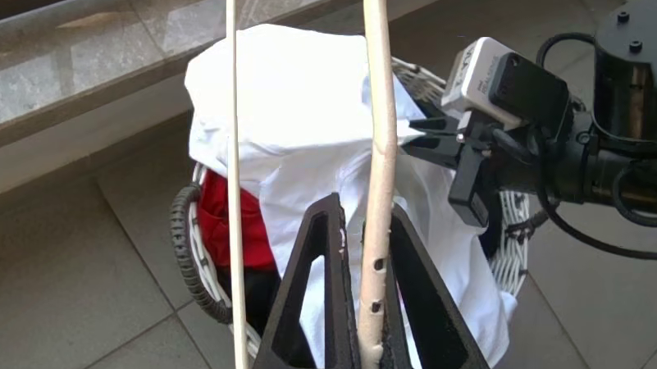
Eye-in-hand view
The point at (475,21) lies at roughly 116.0cm from the camera.
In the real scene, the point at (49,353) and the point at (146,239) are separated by 20.1cm, point to point.
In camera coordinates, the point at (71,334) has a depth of 69.5cm.
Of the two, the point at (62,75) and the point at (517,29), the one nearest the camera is the point at (62,75).
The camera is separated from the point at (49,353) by 67.8cm.
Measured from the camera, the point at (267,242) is 49.3cm away.
